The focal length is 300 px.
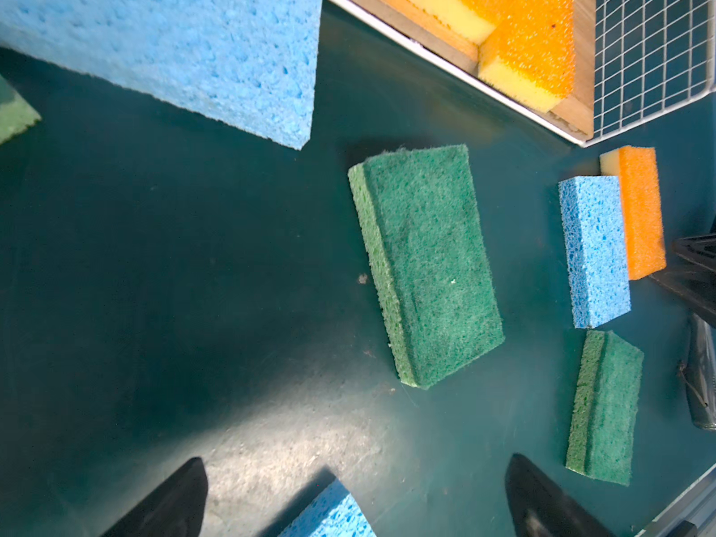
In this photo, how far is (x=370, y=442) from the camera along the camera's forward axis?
16.0cm

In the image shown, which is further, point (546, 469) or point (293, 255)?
point (546, 469)

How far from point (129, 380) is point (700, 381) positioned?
0.556 meters

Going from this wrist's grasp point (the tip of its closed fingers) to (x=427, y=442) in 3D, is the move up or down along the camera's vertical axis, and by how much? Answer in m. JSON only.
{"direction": "down", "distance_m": 0.044}

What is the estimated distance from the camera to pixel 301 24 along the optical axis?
0.138 m

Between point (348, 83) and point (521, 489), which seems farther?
point (348, 83)

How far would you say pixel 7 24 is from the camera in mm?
94

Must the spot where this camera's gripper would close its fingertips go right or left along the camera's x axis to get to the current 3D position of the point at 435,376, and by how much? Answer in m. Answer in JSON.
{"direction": "right", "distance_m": 0.042}

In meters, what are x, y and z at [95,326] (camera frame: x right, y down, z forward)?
(-0.096, 0.020, 0.109)

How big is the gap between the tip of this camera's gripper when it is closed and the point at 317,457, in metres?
0.066

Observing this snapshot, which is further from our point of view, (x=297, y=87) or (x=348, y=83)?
(x=348, y=83)

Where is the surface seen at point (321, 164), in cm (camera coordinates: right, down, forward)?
(-1.9, -4.8, 15.5)

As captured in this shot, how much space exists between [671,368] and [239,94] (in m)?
0.514

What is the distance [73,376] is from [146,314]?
29 mm

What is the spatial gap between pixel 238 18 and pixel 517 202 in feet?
0.665

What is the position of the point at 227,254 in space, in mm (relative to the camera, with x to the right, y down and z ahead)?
(-57, -5, 132)

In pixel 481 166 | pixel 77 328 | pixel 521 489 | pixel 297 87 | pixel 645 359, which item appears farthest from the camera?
pixel 645 359

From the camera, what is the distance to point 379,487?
0.530 ft

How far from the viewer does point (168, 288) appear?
0.396ft

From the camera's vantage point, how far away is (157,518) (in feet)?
0.216

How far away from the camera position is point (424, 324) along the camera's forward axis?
0.512ft

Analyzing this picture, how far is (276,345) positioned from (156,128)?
3.82 inches

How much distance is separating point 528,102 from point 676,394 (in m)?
0.399

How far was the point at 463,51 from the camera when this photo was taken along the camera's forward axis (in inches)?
7.33

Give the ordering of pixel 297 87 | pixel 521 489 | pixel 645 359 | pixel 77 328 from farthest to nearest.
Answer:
pixel 645 359
pixel 297 87
pixel 77 328
pixel 521 489

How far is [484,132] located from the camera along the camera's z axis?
0.214m

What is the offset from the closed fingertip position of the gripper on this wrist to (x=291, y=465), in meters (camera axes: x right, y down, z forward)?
(-0.031, 0.033, 0.048)
